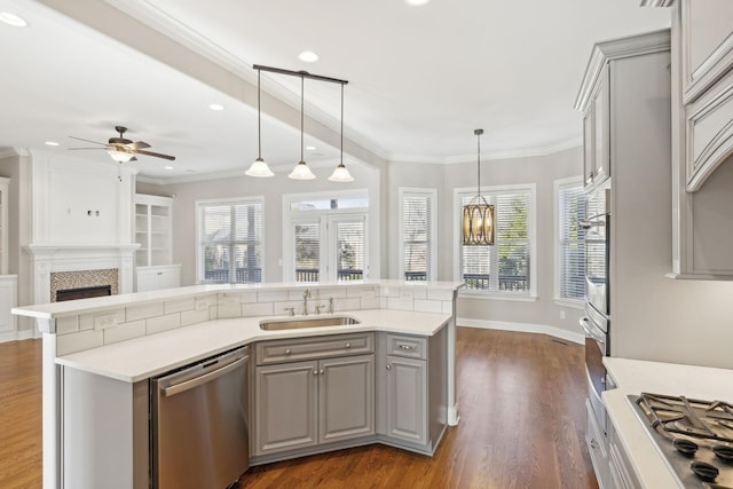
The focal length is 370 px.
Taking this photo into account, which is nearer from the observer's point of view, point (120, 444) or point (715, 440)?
point (715, 440)

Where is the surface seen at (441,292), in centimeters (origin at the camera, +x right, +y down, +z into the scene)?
(61, 39, 306)

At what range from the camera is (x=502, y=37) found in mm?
2766

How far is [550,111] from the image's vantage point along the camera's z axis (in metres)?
4.35

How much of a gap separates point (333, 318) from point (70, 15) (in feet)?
8.24

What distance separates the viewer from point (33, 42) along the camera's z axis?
2.63m

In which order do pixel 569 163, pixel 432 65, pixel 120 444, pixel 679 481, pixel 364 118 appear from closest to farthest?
pixel 679 481
pixel 120 444
pixel 432 65
pixel 364 118
pixel 569 163

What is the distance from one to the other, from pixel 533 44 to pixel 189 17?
2.50 m

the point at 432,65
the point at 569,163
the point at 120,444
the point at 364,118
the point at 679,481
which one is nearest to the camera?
the point at 679,481

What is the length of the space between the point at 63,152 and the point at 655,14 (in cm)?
752

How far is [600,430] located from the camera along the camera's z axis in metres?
2.09

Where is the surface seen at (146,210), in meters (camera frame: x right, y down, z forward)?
(-4.64, -0.72, 7.85)

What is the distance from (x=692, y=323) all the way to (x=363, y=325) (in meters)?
1.81

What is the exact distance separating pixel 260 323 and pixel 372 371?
0.92m

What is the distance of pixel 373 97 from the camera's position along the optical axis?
391cm

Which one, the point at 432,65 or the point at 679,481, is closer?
the point at 679,481

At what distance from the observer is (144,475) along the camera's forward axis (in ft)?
5.76

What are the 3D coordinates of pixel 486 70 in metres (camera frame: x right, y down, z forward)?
(1.06, -1.54, 3.30)

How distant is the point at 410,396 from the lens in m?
2.58

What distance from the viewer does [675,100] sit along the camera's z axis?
1.49 meters

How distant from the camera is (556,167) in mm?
5715

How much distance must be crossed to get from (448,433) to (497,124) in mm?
3706

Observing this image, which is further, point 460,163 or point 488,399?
point 460,163
